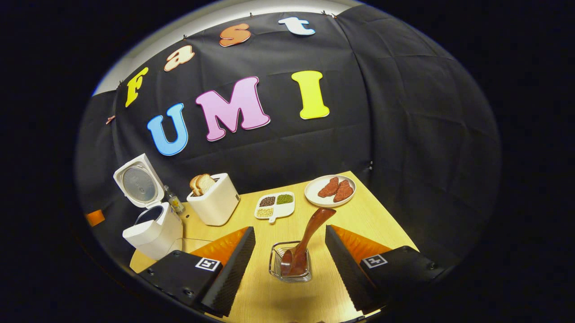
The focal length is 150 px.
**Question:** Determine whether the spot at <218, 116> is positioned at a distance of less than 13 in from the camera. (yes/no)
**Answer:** no

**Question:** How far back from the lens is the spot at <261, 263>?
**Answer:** 11.6 in

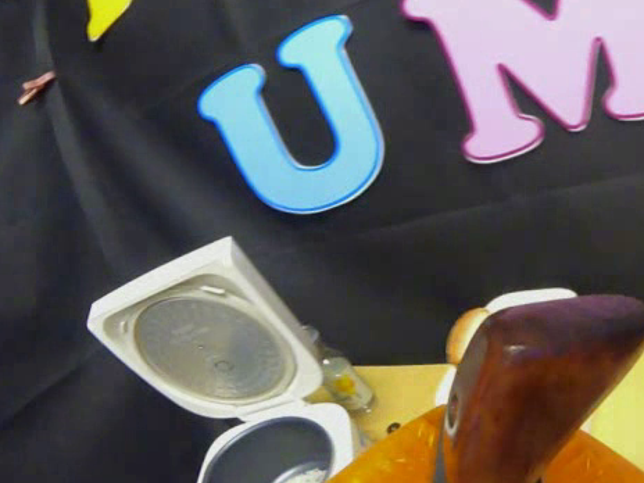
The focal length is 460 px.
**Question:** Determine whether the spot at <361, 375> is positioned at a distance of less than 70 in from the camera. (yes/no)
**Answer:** yes

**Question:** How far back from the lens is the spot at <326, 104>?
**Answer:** 25.6 in

